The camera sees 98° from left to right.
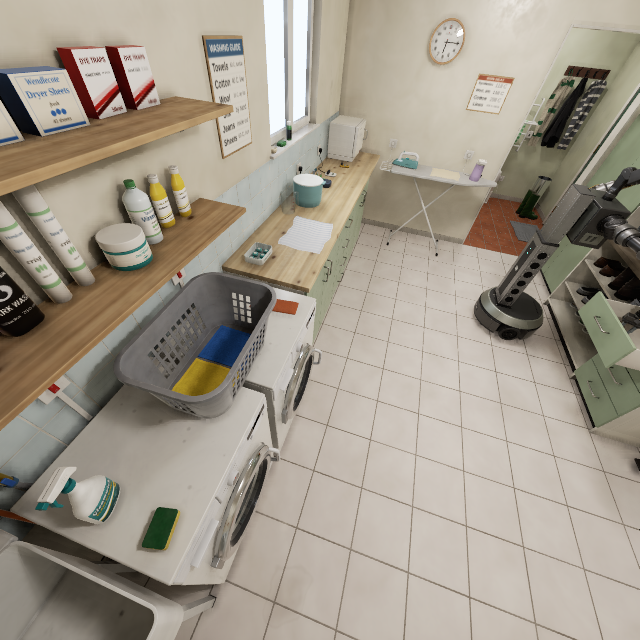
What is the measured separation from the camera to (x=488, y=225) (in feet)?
13.812

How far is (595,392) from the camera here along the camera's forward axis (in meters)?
2.058

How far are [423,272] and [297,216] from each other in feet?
5.901

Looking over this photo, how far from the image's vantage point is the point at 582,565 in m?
1.510

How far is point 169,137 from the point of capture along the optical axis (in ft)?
3.530

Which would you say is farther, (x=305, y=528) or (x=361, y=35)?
(x=361, y=35)

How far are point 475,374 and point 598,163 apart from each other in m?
2.587

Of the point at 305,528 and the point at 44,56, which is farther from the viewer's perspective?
the point at 305,528

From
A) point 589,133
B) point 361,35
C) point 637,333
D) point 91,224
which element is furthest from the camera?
point 589,133

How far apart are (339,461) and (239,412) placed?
0.989 meters

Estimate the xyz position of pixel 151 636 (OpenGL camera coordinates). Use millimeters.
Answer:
(-410, -771, -678)

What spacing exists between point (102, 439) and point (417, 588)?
161.8cm

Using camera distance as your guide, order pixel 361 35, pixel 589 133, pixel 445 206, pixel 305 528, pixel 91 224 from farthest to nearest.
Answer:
1. pixel 589 133
2. pixel 445 206
3. pixel 361 35
4. pixel 305 528
5. pixel 91 224

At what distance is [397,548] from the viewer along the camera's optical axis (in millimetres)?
1503

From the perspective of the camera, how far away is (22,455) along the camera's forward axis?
0.862m

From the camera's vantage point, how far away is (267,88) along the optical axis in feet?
5.380

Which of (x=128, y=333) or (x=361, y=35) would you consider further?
(x=361, y=35)

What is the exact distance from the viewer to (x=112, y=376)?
3.642 feet

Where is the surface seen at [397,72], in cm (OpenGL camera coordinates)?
(77.8, 248.4, -279.4)

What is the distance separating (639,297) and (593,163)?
5.353 ft

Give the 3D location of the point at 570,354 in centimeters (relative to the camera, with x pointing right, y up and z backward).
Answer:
(219.1, -30.2, -243.5)

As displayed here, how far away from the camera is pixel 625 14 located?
85.74 inches

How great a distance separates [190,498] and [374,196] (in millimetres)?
3739
